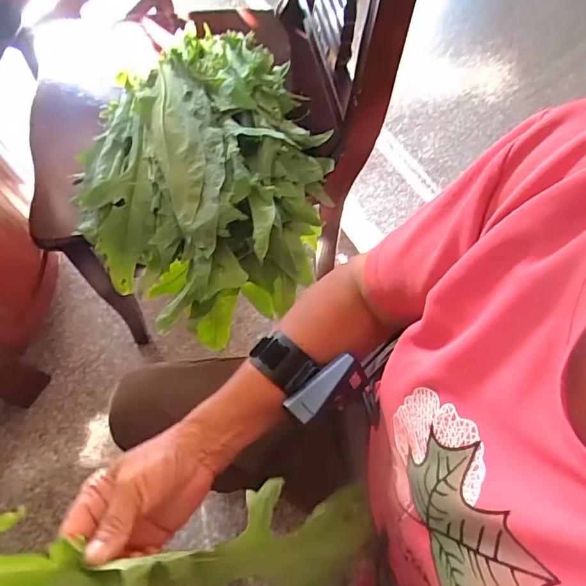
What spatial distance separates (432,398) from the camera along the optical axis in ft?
0.971

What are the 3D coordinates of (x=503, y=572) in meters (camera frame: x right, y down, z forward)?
(0.107, 0.143, 0.240)

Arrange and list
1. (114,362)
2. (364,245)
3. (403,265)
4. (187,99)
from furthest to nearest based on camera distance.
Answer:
(364,245) > (114,362) > (187,99) > (403,265)

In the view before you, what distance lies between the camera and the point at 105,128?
665 mm

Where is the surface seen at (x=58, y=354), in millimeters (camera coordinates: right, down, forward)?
(-483, 126, 968)

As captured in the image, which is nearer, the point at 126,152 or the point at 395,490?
the point at 395,490

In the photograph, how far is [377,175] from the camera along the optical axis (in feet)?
3.612

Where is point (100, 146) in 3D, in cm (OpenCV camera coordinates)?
(-25.7, -19.6, 62.8)

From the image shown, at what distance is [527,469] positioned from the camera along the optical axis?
0.745 feet

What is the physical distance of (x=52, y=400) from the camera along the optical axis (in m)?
0.919

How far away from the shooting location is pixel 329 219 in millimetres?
688

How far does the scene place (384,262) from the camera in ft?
1.178

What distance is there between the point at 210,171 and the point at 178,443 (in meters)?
0.301

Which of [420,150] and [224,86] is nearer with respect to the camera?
[224,86]

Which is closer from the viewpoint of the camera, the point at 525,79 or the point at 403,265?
the point at 403,265

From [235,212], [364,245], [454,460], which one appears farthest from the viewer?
[364,245]

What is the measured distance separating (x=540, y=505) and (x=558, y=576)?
3.0 centimetres

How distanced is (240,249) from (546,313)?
0.361 m

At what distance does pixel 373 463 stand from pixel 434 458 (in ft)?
0.520

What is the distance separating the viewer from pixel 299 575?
0.333 meters

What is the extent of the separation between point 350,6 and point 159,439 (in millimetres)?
496

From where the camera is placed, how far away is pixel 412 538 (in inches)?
12.83

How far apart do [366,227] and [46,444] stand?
787 millimetres
